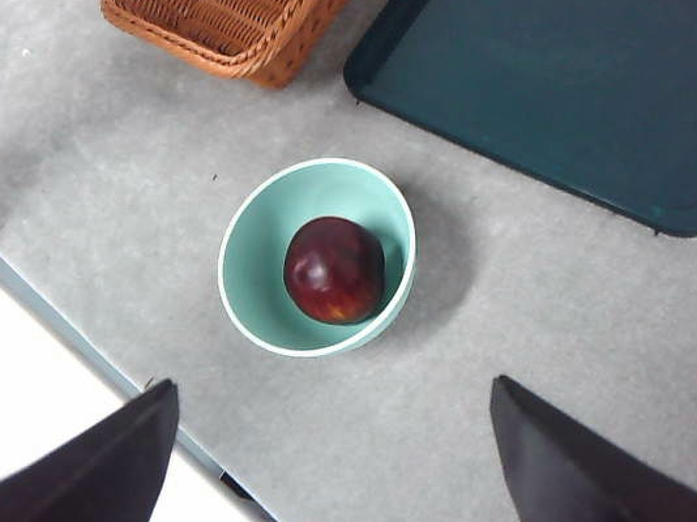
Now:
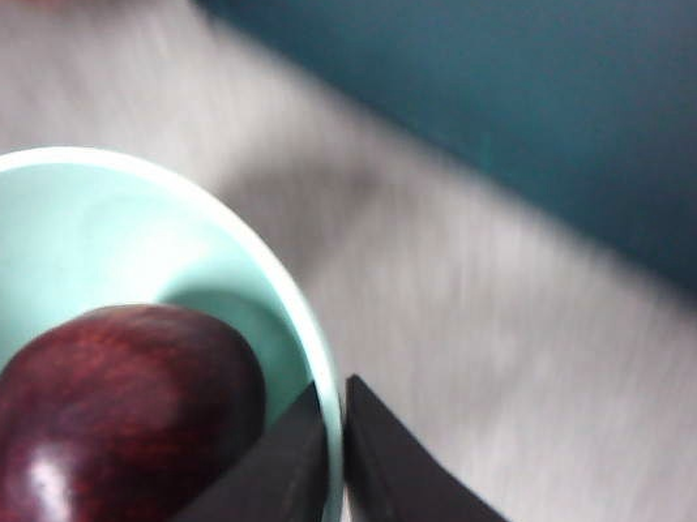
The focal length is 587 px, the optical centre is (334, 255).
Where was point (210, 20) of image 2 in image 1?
[359, 99]
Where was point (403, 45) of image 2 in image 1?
[450, 105]
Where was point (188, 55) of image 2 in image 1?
[346, 116]
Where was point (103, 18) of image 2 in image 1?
[306, 102]
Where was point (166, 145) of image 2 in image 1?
[332, 155]
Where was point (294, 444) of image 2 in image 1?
on the gripper
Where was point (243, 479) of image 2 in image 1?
on the gripper
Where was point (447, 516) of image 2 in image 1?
on the gripper
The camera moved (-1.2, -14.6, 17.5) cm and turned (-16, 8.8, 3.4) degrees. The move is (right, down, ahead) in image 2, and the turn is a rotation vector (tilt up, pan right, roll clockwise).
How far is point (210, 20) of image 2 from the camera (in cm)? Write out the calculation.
Match in image 1: (359, 99)
Lens distortion: small
With the camera's turn undone = (359, 99) rotated by (16, -8.8, -3.4) degrees = (249, -97)
Shift in y = -97 − 20 = -117 px
Pixels from centre = -97 − 255 = -352 px
Depth = (focal length × move down − pixels from centre × move ahead) / shift = (587 × (-14.6) − (-352) × 17.5) / (-117) = (-8570.2 − (-6160)) / (-117) = -2410.2 / (-117) = 20.6 cm
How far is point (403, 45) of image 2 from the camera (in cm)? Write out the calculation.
Match in image 1: (450, 105)
Lens distortion: small
With the camera's turn undone = (450, 105) rotated by (16, -8.8, -3.4) degrees = (351, -89)
Shift in y = -89 − 45 = -134 px
Pixels from centre = -89 − 255 = -344 px
Depth = (focal length × move down − pixels from centre × move ahead) / shift = (587 × (-14.6) − (-344) × 17.5) / (-134) = (-8570.2 − (-6020)) / (-134) = -2550.2 / (-134) = 19.0 cm
